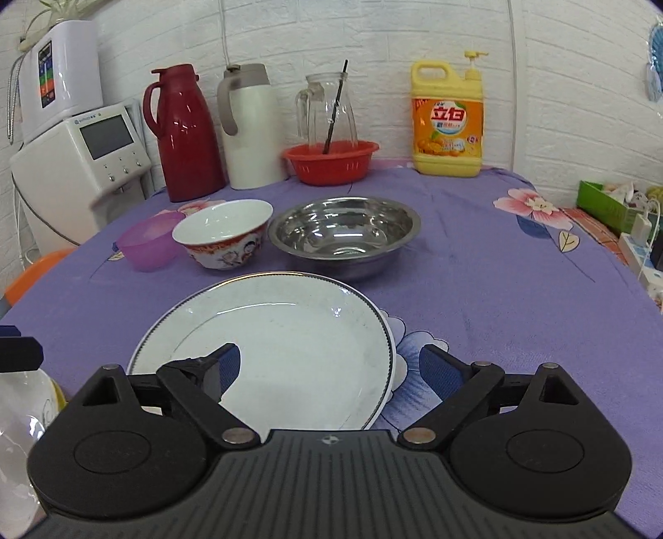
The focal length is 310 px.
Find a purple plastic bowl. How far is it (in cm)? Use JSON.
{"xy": [148, 246], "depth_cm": 31.2}
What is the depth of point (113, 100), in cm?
63.1
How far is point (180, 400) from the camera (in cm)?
6.6
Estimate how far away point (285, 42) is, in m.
0.550
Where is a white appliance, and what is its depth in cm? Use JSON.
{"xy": [74, 175], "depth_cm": 51.4}
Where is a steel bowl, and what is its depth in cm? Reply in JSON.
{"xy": [346, 238], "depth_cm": 32.4}
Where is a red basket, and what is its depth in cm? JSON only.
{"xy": [346, 163], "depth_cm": 51.8}
